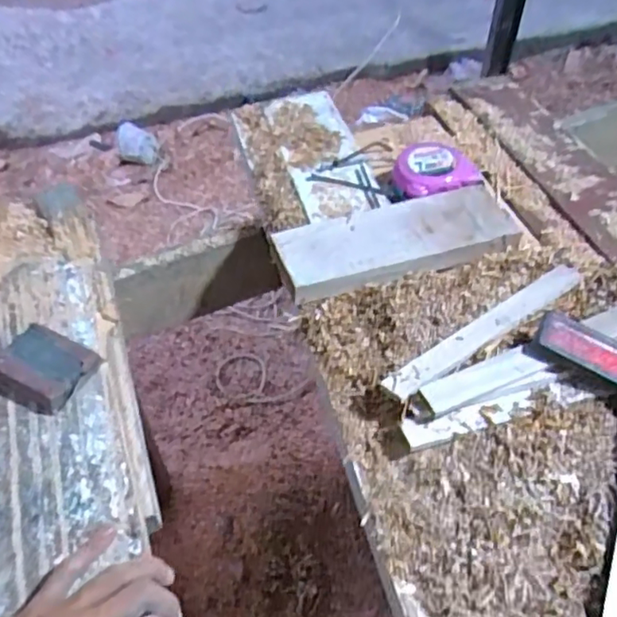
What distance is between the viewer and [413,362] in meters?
0.455

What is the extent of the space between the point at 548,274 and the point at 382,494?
0.263 metres

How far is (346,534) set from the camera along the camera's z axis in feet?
2.709

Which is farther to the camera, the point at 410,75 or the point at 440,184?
the point at 410,75

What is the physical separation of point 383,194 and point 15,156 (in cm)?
164.9

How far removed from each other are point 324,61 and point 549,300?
1.763m

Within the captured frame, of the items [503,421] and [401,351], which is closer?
[503,421]

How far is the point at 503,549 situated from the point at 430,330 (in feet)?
0.584

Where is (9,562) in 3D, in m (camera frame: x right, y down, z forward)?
(-0.195, 0.166, 0.375)

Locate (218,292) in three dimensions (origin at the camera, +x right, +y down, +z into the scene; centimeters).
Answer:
(-11.1, -2.0, 71.7)

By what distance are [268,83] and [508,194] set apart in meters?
1.358

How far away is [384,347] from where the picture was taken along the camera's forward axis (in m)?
0.485

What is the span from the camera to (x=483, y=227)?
54.9cm

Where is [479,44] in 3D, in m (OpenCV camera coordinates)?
(0.535, -0.825, 1.848)

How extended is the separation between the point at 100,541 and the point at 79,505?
0.039m

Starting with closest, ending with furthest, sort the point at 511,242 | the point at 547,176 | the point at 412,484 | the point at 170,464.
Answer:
the point at 412,484, the point at 511,242, the point at 547,176, the point at 170,464

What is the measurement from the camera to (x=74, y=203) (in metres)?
0.600

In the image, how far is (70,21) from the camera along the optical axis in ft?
7.726

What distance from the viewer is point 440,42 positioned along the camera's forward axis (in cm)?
210.3

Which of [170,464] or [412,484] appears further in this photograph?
[170,464]

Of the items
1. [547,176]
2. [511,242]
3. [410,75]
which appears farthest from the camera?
[410,75]

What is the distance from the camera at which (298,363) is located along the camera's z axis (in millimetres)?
1196

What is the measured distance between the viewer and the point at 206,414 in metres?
1.090
